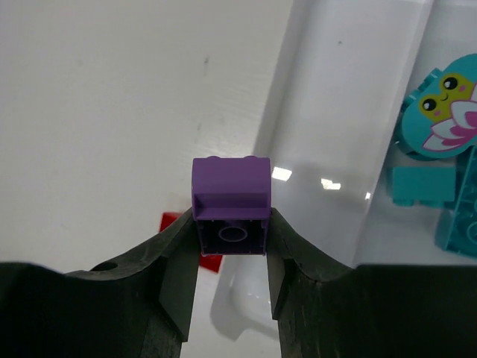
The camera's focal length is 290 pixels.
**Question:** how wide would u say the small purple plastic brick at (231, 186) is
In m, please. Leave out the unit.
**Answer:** 0.033

